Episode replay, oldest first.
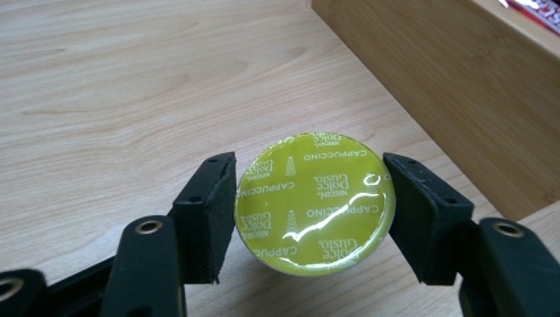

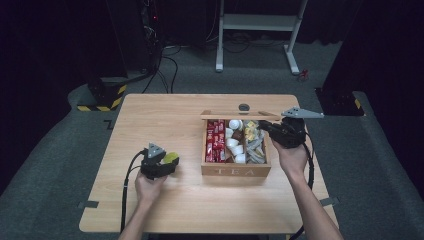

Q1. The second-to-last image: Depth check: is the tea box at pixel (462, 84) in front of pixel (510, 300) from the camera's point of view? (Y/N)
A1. N

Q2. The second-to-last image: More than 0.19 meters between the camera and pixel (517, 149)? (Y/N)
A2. N

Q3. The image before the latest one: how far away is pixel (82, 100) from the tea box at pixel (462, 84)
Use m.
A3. about 0.224 meters

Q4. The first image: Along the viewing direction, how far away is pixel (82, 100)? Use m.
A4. about 0.180 meters

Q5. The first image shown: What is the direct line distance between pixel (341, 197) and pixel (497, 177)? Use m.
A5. about 0.123 meters

